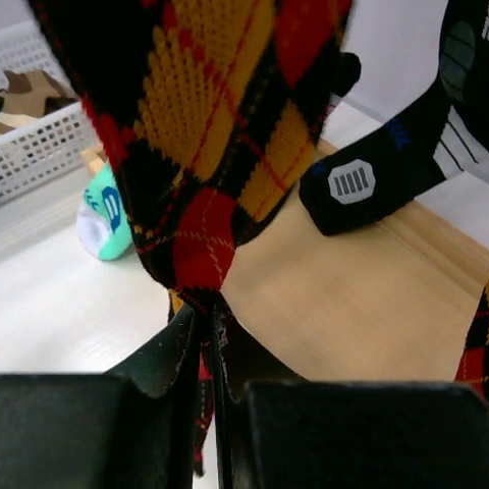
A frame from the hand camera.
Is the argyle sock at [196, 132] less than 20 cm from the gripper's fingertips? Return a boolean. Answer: True
